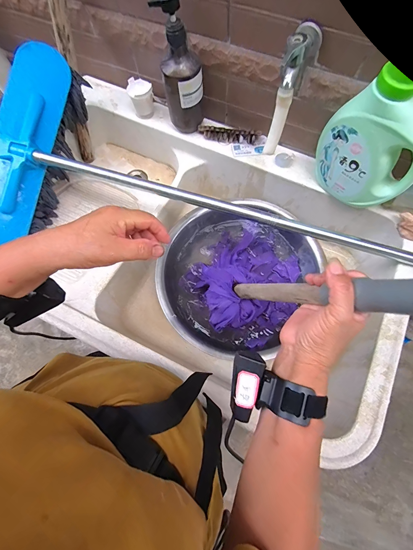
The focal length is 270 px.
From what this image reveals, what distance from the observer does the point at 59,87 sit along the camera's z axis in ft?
1.968

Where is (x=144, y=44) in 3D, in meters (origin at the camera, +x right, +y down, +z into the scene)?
(-0.136, -0.509, 0.599)

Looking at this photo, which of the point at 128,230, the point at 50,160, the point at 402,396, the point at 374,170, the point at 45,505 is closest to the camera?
the point at 45,505

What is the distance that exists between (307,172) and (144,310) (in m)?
0.538

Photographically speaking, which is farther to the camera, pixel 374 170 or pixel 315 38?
pixel 374 170

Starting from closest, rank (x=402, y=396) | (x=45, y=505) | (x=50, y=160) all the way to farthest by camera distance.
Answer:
(x=45, y=505) < (x=50, y=160) < (x=402, y=396)

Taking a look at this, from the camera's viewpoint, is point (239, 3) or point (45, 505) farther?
point (239, 3)

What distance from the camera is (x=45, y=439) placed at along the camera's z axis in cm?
18.4

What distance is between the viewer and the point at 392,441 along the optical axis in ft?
3.657

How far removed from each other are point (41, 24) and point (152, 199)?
51.2 cm

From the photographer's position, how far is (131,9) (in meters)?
0.538

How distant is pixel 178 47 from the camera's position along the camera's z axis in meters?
0.513

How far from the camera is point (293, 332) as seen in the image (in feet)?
0.970

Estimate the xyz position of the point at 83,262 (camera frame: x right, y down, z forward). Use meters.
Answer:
(-0.125, -0.013, 0.276)

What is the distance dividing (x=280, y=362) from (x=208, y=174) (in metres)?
0.607

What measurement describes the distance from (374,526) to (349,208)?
122.1cm

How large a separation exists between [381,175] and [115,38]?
652mm

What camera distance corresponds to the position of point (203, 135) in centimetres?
67.7

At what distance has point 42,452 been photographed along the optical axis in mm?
177

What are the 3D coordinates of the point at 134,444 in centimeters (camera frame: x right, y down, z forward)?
(-6.7, 15.9, 25.5)

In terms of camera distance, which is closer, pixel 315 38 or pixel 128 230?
pixel 128 230

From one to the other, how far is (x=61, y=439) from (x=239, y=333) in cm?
53.1

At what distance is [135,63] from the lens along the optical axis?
2.183 ft
